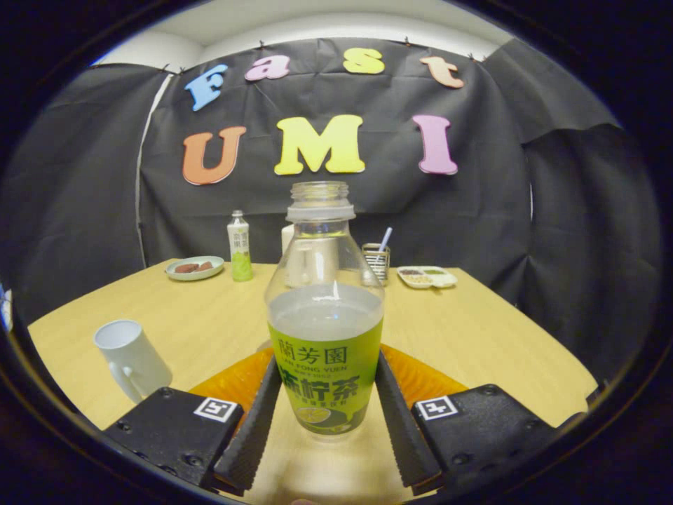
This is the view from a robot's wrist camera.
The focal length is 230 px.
Q: From where this photo was taken, how far away is the orange coaster located at (428,381)? (Unit: centimetres) A rough figure will do. Reply in plain English.
A: Close to 9 centimetres.
Q: i need the depth for the spot at pixel (419,256)
(Unit: centimetres) A rough figure will do. Reply in plain English.
A: Depth: 79 centimetres.
Q: Compared to the spot at pixel (308,315), how much farther from the lens is the spot at pixel (462,247)? (Unit: centimetres) A rough figure will do. Reply in plain English.
A: The spot at pixel (462,247) is farther by 65 centimetres.
Q: Find the distance between the spot at pixel (208,266) and the camera. (Unit: centimetres) A rough figure will do. Reply in plain English.
A: The camera is 67 centimetres from the spot at pixel (208,266).
Q: For this image, determine the depth of the spot at pixel (170,170). (Unit: centimetres) A rough figure will do. Reply in plain English.
A: The camera is 77 centimetres from the spot at pixel (170,170).
Q: What depth would a depth sensor at the camera report for the spot at pixel (388,97)? (Unit: centimetres) A rough figure will do. Reply in plain English.
A: Depth: 66 centimetres.
